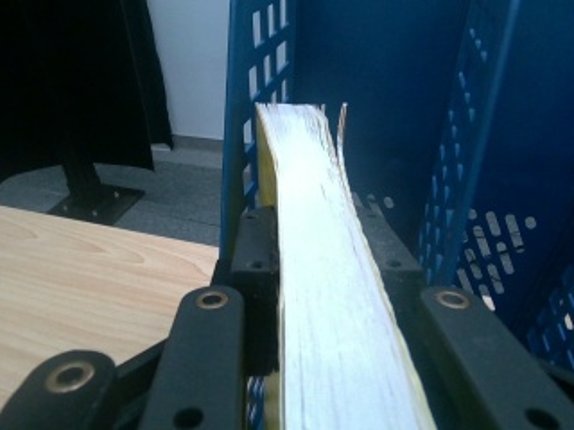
Prompt: At what distance from the camera does the point at (137, 183) appear? Measure in mm. A rough figure will do.
Response: Somewhere near 1724 mm.

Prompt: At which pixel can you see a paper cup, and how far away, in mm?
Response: I'd need a view that shows the paper cup, and this one doesn't.

Prompt: Where in the image can you see the yellow-covered book?
Response: (325, 269)

Prompt: If I'm looking through this camera, how far away is the point at (440, 154)? Measure in mm. A rough figure will do.
Response: Maybe 198 mm.

